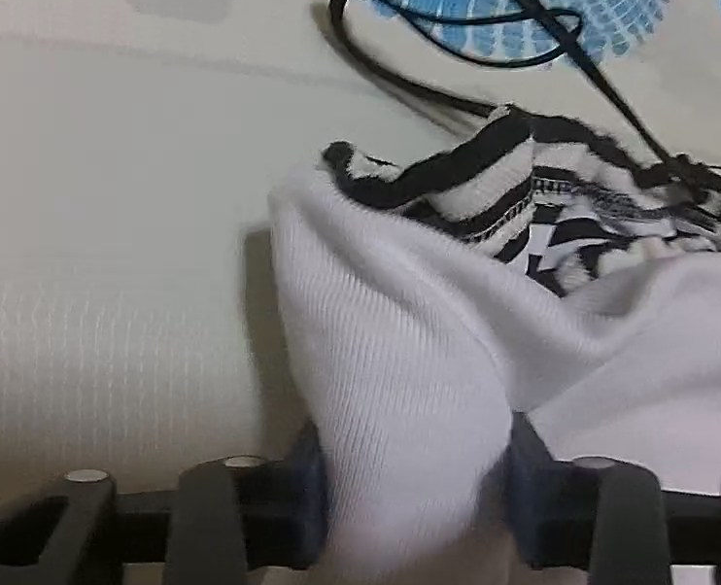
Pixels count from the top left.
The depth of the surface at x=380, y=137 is 217 mm.
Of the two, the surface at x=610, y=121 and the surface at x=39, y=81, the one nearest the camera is the surface at x=39, y=81.
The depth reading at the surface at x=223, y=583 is 73 mm.
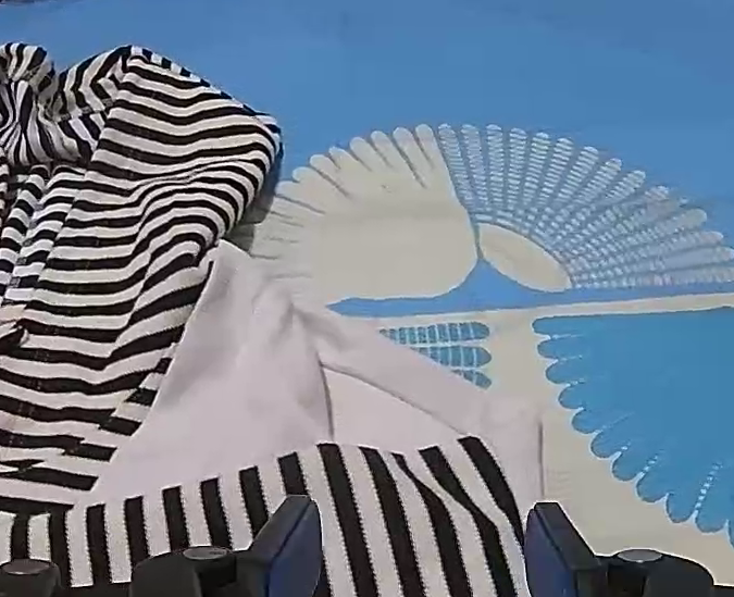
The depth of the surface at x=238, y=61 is 560 mm.
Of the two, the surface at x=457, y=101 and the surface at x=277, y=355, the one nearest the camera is the surface at x=277, y=355.
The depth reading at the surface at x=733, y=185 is 441 mm.
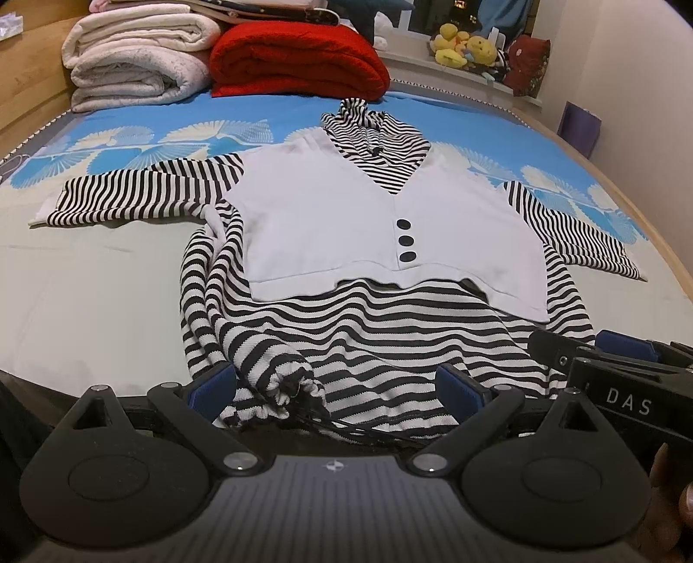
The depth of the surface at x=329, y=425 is 223 mm.
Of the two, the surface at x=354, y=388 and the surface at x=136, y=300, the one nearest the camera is the surface at x=354, y=388.
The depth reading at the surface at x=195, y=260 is 275 mm.
